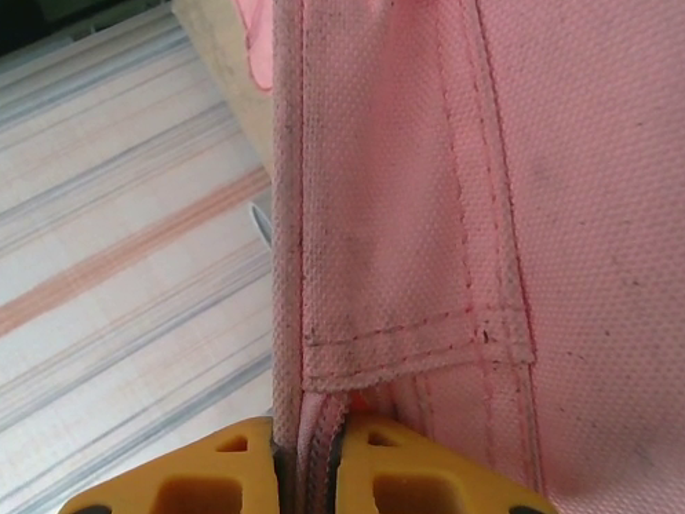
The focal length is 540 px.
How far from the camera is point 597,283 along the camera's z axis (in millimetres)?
87

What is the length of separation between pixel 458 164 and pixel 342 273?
0.030m

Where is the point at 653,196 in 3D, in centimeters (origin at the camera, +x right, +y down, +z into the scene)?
(4.5, -0.9, 8.0)

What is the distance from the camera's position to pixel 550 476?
0.312 ft

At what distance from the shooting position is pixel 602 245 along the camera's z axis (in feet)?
0.281

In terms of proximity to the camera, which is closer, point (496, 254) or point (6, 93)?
point (496, 254)

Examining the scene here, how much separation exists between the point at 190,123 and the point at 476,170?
701 millimetres

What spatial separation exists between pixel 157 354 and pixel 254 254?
0.617 feet

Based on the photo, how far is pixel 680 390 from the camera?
83 mm

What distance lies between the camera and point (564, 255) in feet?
0.293

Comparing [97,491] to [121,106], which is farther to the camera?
[121,106]

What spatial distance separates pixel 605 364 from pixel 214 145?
71.1cm

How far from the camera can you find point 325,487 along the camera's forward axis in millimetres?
78

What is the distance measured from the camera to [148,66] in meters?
0.714

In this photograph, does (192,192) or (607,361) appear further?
(192,192)

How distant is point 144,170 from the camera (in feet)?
2.346

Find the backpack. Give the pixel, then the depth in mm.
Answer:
[448,167], 93 mm

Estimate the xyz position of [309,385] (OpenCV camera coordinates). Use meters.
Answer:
(-0.005, 0.018, 0.077)
